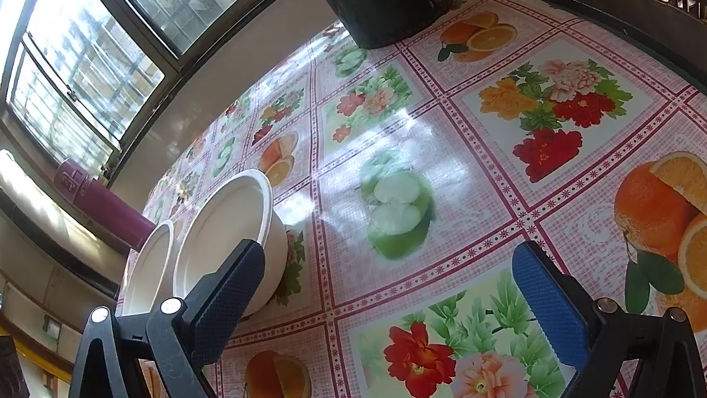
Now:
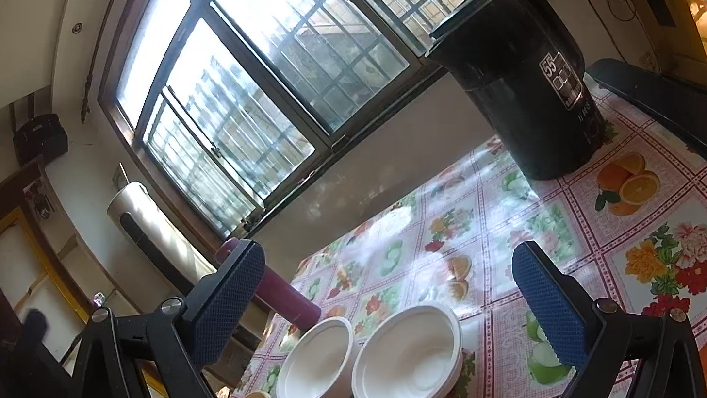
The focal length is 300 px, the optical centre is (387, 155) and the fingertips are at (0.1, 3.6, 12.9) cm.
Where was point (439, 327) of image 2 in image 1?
[256, 202]
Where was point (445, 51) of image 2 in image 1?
out of view
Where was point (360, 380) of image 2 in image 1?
[182, 279]
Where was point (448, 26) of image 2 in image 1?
out of view
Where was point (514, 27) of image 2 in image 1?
out of view
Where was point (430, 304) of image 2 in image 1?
[242, 175]
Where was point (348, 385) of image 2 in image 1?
[170, 287]
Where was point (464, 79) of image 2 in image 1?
out of view
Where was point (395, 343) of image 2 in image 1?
[215, 234]
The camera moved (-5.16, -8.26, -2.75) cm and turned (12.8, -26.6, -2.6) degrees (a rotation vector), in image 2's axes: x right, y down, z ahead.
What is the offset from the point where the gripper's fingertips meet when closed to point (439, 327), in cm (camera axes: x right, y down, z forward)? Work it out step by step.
In image 1: (256, 202)
Lens distortion: too large to triangulate
Depth by eye ≈ 25.6 cm
Right of the camera ≈ 5.1 cm
Down from the camera ≈ 16.8 cm
Offset = (right, down, depth) - fingertips = (5.1, 16.8, 25.6) - (0.1, 3.6, 12.9) = (5.0, 13.2, 12.7) cm
If I closed now, would that point be between the fingertips? no
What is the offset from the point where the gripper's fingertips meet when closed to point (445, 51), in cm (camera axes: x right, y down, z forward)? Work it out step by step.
In image 1: out of view, so can't triangulate
Depth by eye ≈ 31.6 cm
Right of the camera ≈ 6.5 cm
Down from the camera ≈ -11.7 cm
Offset = (right, down, depth) - fingertips = (6.5, -11.7, 31.6) - (0.1, 3.6, 12.9) = (6.4, -15.3, 18.7) cm
If I closed now, would that point be between the fingertips? no
